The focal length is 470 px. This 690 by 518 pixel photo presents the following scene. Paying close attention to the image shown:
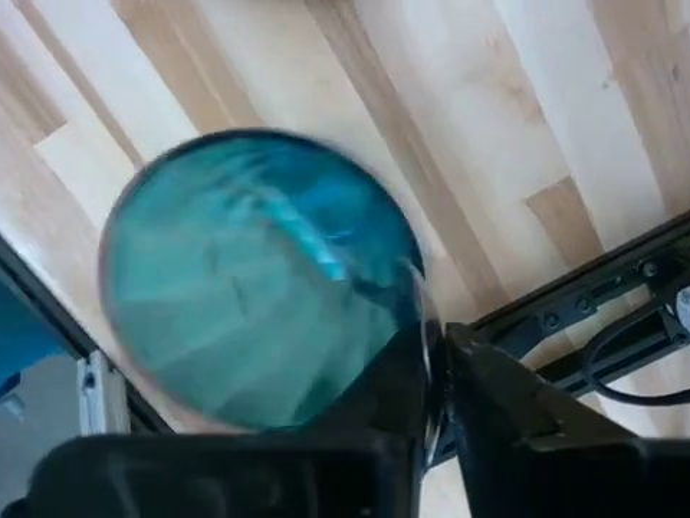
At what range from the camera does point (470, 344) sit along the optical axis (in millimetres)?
90

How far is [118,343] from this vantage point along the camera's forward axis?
12.88 inches

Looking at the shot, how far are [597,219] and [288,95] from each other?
0.193 m

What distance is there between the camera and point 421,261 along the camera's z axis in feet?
0.935

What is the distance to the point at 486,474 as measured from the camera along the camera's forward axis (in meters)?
0.078

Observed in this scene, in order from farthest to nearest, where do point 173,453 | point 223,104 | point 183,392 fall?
point 183,392
point 223,104
point 173,453

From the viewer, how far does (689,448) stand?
32mm

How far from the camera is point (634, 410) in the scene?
0.292 metres

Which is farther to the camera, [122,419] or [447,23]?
[122,419]

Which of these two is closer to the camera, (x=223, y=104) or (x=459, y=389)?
(x=459, y=389)

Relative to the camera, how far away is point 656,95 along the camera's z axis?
23.9cm

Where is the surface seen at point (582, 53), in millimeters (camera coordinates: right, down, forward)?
(128, -111, 239)

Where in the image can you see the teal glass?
[260, 274]

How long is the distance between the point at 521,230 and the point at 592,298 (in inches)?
2.25

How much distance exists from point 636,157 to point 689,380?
6.11 inches

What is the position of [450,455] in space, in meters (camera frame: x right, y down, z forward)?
(0.070, 0.130, 0.302)

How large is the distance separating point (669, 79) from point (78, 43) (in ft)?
1.068

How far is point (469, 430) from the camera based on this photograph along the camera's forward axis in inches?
3.40
